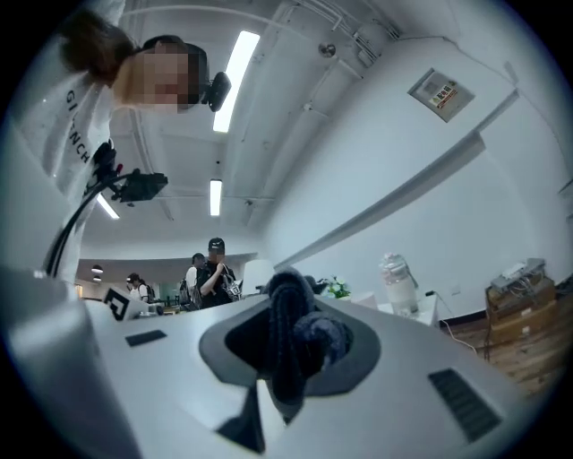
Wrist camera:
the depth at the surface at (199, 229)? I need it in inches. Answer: 150.8 inches
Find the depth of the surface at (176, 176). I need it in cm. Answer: 241.2 centimetres
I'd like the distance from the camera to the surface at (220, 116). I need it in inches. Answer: 51.0 inches
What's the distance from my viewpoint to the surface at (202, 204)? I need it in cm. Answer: 342.4 centimetres
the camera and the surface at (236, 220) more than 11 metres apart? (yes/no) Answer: no
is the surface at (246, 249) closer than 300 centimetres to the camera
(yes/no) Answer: no
